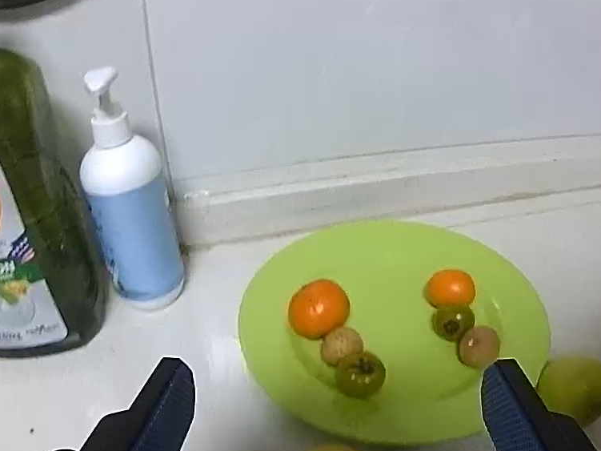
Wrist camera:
<question>Which way would a fan aimed from the large orange at (318, 307) at the green apple at (576, 386) push the air, right or left as seen by the camera?</question>
<answer>right</answer>
<question>Turn this photo 90° to the right: does the green apple at (576, 386) end up below or above the large orange at (318, 307)?</question>
<answer>below</answer>
<question>Which way should I slide the picture under the crop box to centre the green plate at (430, 400), right or left?</question>
<answer>left</answer>
